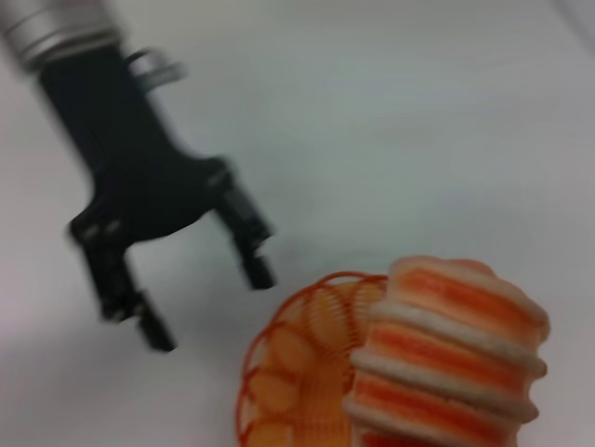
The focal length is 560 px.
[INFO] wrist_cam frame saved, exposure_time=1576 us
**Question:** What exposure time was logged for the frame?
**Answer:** 1576 us

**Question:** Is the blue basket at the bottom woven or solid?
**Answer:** The basket is orange, not blue, and has openwork sides.

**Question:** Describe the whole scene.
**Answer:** A dark gripper with two open fingers reaches in from the upper left over a plain, pale grey surface. At the bottom is an orange openwork basket, partly hidden by an orange object with raised cream stripes. The picture is blurry, and little else is in view.

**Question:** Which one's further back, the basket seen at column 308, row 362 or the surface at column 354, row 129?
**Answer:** The surface at column 354, row 129

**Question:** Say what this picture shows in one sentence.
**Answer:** A blurry black two-fingered gripper is at the upper left, with an orange basket and an orange object with pale stripes near the bottom of a plain whitish-grey background.

